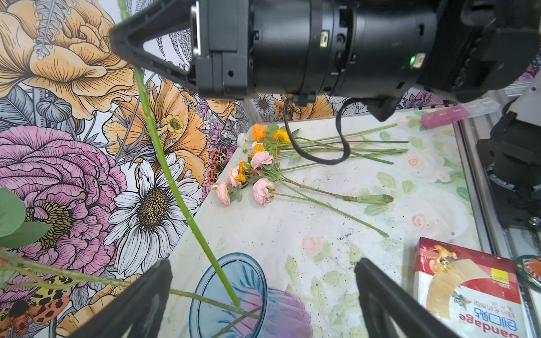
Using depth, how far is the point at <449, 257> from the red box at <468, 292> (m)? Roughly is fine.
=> 0.04 meters
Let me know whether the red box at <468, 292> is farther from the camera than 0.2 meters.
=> Yes.
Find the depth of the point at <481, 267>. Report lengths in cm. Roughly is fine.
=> Looks like 29 centimeters.
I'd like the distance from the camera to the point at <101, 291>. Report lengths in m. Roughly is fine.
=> About 0.47 meters.
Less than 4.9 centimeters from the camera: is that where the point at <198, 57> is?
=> No.
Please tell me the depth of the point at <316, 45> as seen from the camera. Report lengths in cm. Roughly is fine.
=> Somewhere near 11 centimeters.
